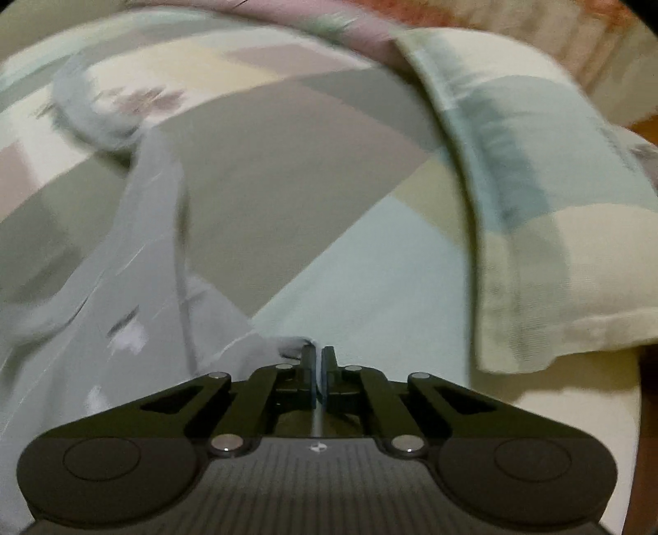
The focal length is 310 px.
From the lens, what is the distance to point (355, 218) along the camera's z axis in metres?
0.25

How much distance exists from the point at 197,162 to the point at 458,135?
29.4cm

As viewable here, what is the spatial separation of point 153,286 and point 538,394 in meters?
0.29

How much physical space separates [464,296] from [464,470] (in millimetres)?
210

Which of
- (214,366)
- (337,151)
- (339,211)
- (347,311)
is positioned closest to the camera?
(214,366)

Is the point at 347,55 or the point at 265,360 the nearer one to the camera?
the point at 265,360

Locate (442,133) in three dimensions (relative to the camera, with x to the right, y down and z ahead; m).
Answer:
(0.182, -0.223, 0.393)

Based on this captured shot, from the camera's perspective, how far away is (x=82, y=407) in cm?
10.5

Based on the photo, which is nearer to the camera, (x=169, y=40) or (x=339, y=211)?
(x=339, y=211)

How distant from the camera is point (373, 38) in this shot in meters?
0.52

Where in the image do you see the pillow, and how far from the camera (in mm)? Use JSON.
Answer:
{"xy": [534, 205], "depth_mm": 199}

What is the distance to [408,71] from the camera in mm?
523

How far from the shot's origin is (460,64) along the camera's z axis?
0.34m

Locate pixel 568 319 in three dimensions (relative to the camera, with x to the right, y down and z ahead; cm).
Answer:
(16.9, 2.5, 15.8)

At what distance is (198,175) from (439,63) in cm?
43.1

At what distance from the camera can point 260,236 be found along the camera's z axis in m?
0.21

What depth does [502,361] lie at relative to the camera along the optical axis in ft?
0.57

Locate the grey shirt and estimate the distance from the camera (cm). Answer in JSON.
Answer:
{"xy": [136, 296], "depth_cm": 13.5}

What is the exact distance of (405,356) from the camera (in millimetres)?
191
